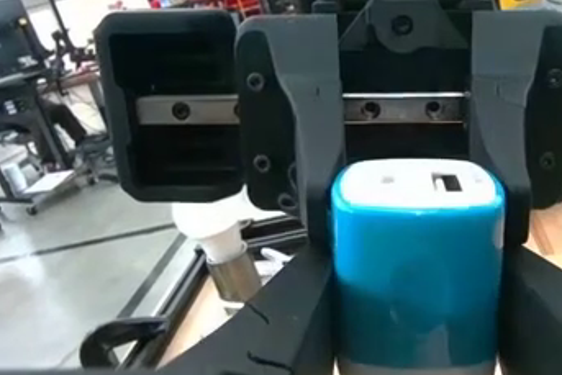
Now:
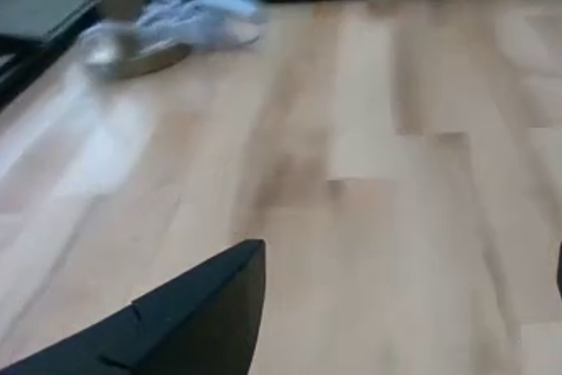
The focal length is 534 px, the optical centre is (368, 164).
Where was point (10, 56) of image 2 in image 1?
[133, 343]
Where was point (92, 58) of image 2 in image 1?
hidden
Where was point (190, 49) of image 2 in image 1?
hidden
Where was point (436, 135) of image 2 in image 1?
out of view
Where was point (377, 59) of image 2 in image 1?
hidden
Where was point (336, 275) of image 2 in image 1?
out of view
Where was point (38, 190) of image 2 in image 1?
out of view
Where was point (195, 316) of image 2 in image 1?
on the gripper
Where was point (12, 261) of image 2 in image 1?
out of view
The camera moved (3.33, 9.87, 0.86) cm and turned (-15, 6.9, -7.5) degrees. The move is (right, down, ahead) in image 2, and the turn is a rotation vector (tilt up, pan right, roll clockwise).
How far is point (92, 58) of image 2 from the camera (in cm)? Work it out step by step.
Match in image 1: hidden, so can't triangulate
Depth by eye ≈ 45.5 cm
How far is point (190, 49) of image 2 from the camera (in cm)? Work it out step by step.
Match in image 1: hidden, so can't triangulate
Depth by eye ≈ 48.8 cm
